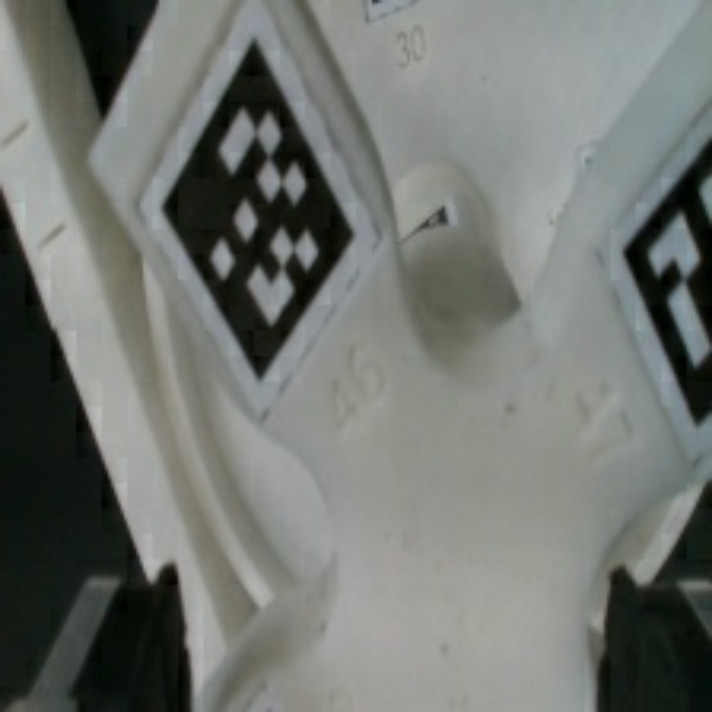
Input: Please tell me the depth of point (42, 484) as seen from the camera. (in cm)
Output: Looks like 21.9 cm.
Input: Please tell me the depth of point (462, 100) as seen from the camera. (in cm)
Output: Looks like 17.0 cm.
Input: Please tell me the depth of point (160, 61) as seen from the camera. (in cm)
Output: Looks like 7.0 cm.
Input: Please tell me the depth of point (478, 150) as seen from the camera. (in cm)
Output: Looks like 17.3 cm.
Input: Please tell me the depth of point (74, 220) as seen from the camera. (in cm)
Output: Looks like 16.5 cm.
